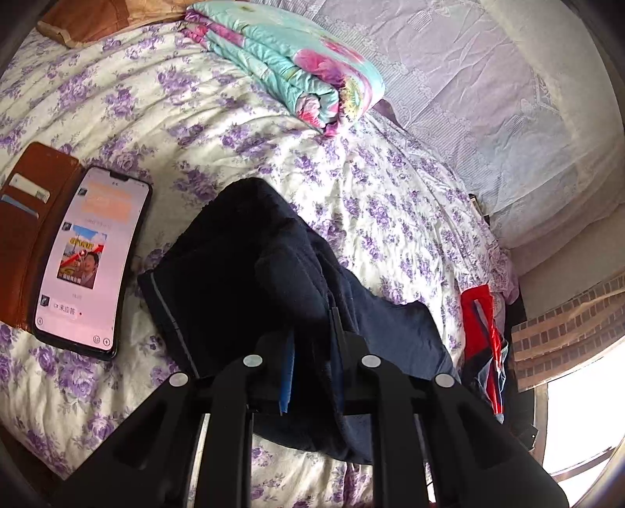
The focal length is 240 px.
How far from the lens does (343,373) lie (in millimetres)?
72

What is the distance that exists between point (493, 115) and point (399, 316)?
2.399 feet

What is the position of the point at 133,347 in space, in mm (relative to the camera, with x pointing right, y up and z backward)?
(-121, -62, -123)

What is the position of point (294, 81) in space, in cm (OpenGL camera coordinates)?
(-2.7, 30.0, -33.3)

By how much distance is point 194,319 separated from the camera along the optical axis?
0.459 ft

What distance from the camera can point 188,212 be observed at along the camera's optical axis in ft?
0.629

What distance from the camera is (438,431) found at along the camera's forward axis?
47 mm

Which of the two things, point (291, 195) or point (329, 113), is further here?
point (329, 113)

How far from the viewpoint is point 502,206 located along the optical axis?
2.180 feet

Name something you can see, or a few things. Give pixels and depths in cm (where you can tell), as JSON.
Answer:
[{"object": "floral bedspread", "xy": [195, 117], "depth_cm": 23.2}, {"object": "phone", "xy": [90, 258]}, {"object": "pants", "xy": [250, 266]}]

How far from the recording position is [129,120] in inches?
6.68

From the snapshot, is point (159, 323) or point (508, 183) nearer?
point (159, 323)

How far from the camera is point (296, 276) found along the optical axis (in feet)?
0.366

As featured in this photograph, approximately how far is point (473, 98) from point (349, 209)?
24.75 inches

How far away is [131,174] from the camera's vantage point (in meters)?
0.167

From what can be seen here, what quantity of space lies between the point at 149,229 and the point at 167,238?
0.018m

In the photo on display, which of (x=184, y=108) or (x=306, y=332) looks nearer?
(x=306, y=332)

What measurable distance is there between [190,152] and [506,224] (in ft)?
3.345
